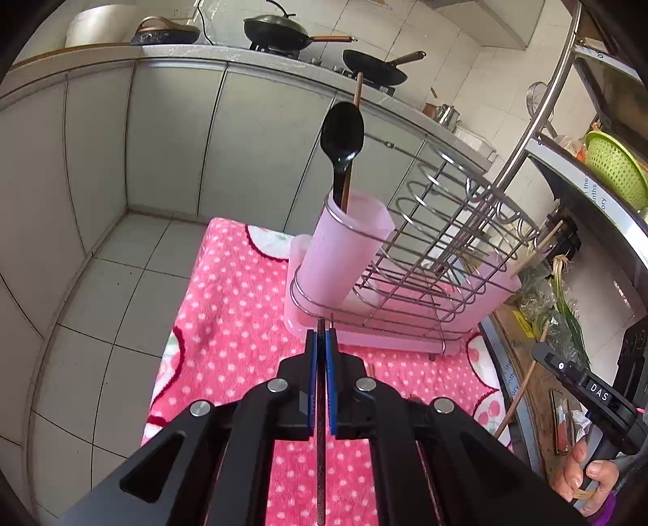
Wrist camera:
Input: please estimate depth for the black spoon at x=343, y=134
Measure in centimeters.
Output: 17.0
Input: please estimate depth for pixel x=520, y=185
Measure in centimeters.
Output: 74.7
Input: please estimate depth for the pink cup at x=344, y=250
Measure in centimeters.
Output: 20.3
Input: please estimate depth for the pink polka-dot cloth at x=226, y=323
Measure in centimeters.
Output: 26.2
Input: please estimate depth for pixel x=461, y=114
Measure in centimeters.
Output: 107.9
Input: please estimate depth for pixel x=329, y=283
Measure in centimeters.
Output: 23.4
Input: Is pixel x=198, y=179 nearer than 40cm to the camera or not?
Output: no
